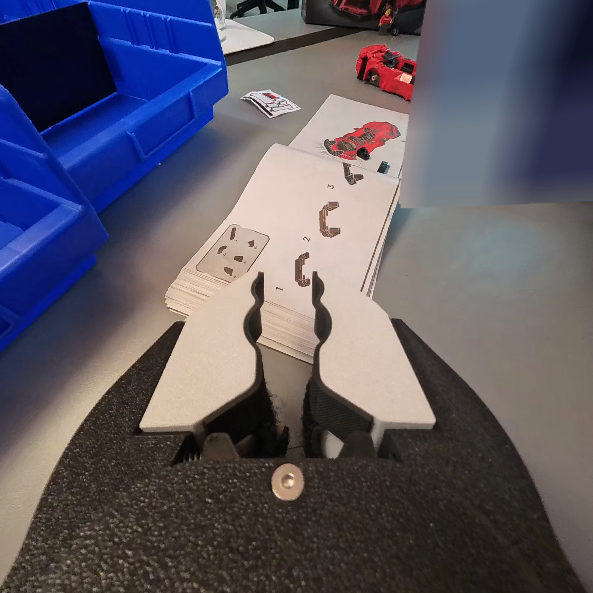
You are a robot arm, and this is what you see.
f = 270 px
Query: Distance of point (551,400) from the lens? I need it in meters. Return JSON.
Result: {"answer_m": 0.170}
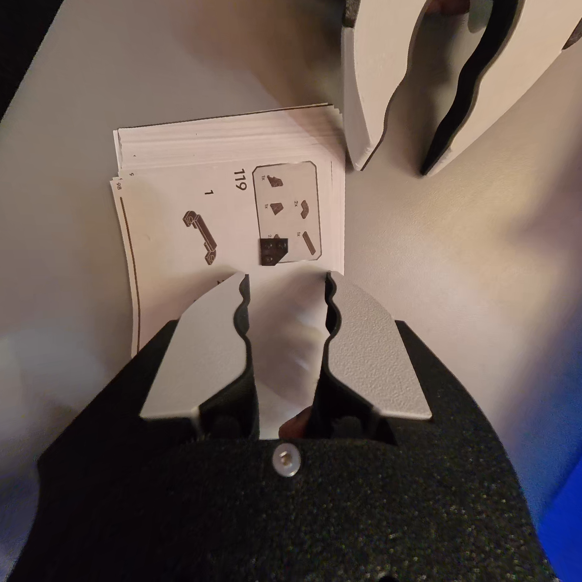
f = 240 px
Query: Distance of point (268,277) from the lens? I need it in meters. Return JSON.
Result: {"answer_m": 0.150}
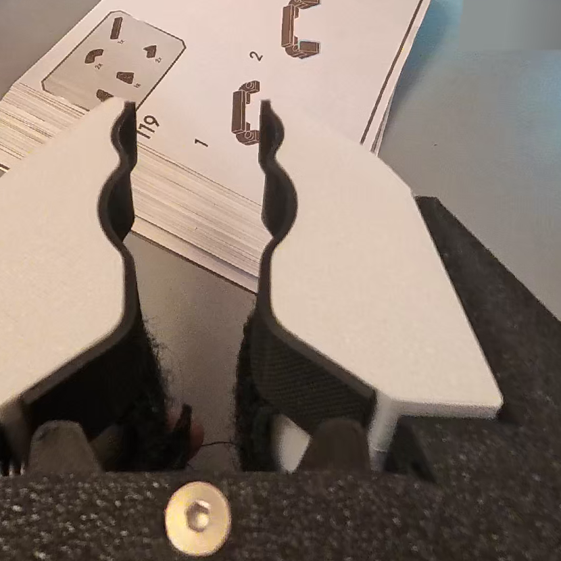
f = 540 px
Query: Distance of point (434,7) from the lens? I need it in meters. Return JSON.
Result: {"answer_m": 0.269}
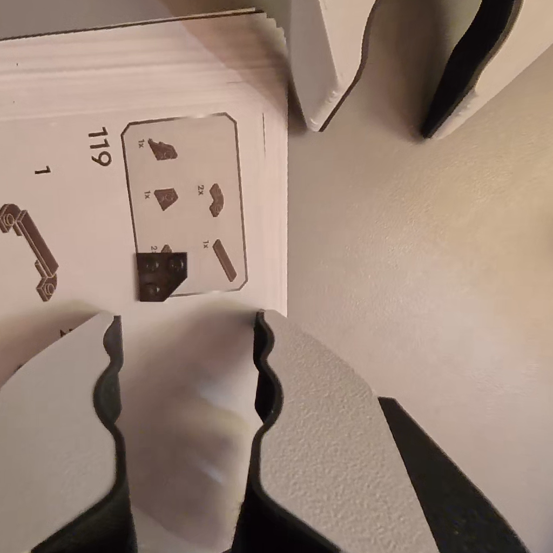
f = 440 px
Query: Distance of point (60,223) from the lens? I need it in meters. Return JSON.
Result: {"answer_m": 0.139}
